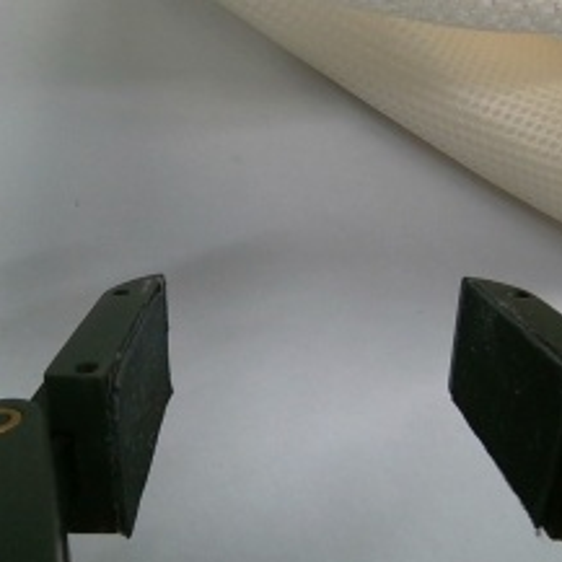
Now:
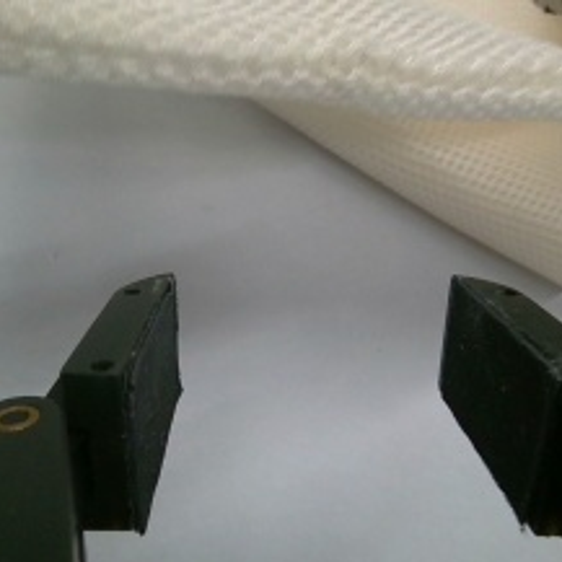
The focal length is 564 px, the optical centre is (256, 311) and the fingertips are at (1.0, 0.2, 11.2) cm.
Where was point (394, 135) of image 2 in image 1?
[434, 82]
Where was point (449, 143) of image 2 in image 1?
[493, 91]
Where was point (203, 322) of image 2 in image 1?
[217, 291]
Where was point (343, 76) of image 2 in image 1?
out of view
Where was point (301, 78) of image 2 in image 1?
out of view
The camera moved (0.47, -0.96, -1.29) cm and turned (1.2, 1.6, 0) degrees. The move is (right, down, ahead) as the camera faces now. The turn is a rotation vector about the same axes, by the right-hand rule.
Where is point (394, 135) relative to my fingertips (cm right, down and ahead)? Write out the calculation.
Match in image 1: (434, 82)
Lens distortion: small
Without the rotation = (434, 82) rotated by (-1.2, -1.6, 0) degrees = (415, 97)
Shift in y = 97 − 135 = -38 px
Pixels from centre = 97 − 311 = -214 px
Depth = (focal length × move down − pixels from centre × move ahead) ÷ shift = (564 × (-0.96) − (-214) × (-1.29)) ÷ (-38) = (-541.44 − 276.06) ÷ (-38) = -817.5 ÷ (-38) = 21.5 cm
Right of the camera = (x − centre x) × depth ÷ focal length = (394 − 256) × 21.5 ÷ 564 = 5.3 cm
Down from the camera = (y − centre y) × depth ÷ focal length = (135 − 311) × 21.5 ÷ 564 = -6.7 cm
From the fingertips = (right, down, depth) − fingertips = (5.3, -6.7, 21.5) − (1.0, 0.2, 11.2) = (4.3, -6.9, 10.3) cm
Between the fingers? no
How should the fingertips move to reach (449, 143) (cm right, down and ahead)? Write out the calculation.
Match in image 1: (493, 91)
Lens distortion: small
Without the rotation = (493, 91) rotated by (-1.2, -1.6, 0) degrees = (473, 107)
Shift in y = 107 − 143 = -36 px
Pixels from centre = 107 − 311 = -204 px
Depth = (focal length × move down − pixels from centre × move ahead) ÷ shift = (564 × (-0.96) − (-204) × (-1.29)) ÷ (-36) = (-541.44 − 263.16) ÷ (-36) = -804.6 ÷ (-36) = 22.4 cm
Right of the camera = (x − centre x) × depth ÷ focal length = (449 − 256) × 22.4 ÷ 564 = 7.7 cm
Down from the camera = (y − centre y) × depth ÷ focal length = (143 − 311) × 22.4 ÷ 564 = -6.7 cm
From the fingertips = (right, down, depth) − fingertips = (7.7, -6.7, 22.4) − (1.0, 0.2, 11.2) = (6.7, -6.9, 11.2) cm
Between the fingers? no
